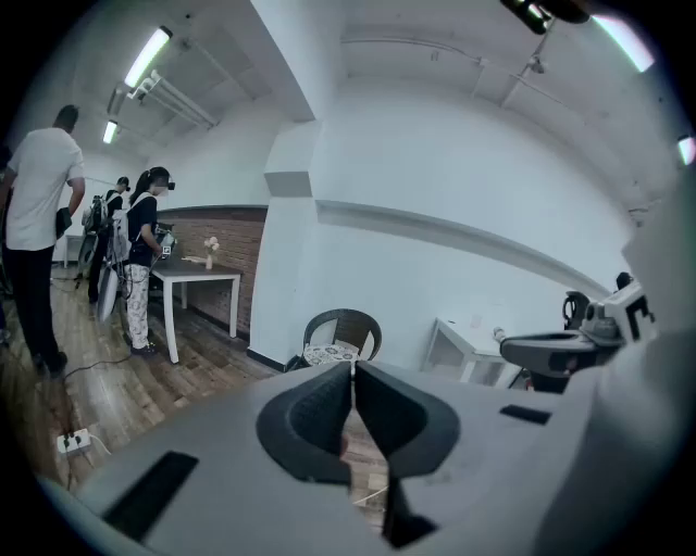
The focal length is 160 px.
the depth at the point at 459,279?
A) 7.3 feet
B) 2.0 feet
C) 3.9 feet
D) 13.9 feet
C) 3.9 feet
the depth at the point at 364,205?
A) 3.8 feet
B) 1.1 feet
C) 2.5 feet
D) 1.6 feet
A) 3.8 feet
the depth at the chair seen at 344,327?
A) 2.3 feet
B) 4.1 feet
B) 4.1 feet
the depth at the point at 312,250?
A) 1.0 feet
B) 4.4 feet
C) 1.6 feet
D) 2.7 feet
B) 4.4 feet
the depth at the point at 470,252?
A) 3.8 feet
B) 7.8 feet
A) 3.8 feet
the depth at the point at 386,313?
A) 14.7 feet
B) 2.2 feet
C) 7.9 feet
D) 4.2 feet
D) 4.2 feet
What distance separates the point at 364,205 from the chair seen at 344,327?
A) 6.3 feet
B) 0.7 feet
C) 1.5 feet
D) 3.1 feet
D) 3.1 feet
What's the depth of the point at 251,197 in this frame?
A) 12.9 feet
B) 4.4 feet
C) 9.0 feet
D) 6.3 feet
B) 4.4 feet
